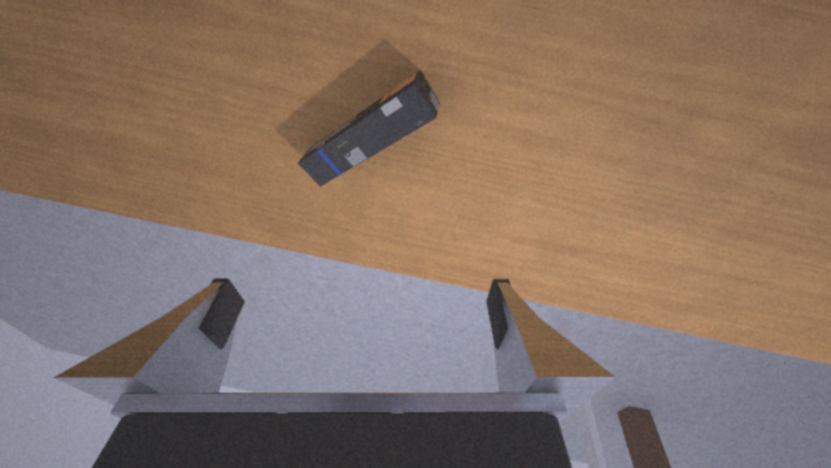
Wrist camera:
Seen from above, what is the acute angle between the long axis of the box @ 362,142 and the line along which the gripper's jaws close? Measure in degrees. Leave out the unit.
34
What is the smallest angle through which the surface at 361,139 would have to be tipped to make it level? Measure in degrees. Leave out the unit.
0
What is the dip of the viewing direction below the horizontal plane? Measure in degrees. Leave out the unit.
46
